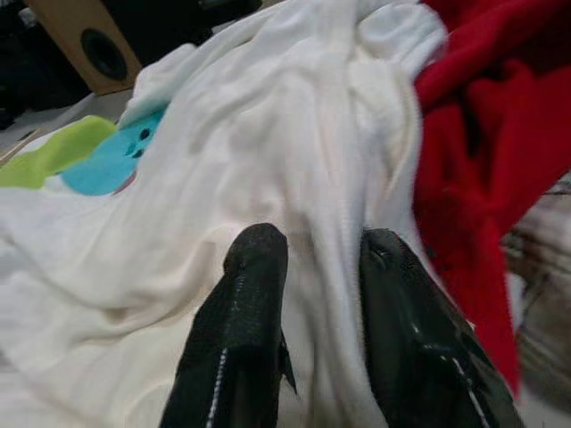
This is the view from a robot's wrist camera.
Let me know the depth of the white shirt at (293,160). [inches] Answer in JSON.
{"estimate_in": 4.4}
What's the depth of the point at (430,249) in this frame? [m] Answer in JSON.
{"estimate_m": 0.116}
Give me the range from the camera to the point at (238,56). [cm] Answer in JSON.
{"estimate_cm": 17.4}
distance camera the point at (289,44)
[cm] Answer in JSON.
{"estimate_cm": 15.9}
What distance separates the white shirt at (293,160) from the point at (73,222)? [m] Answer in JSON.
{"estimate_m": 0.129}
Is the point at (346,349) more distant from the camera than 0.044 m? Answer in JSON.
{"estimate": true}
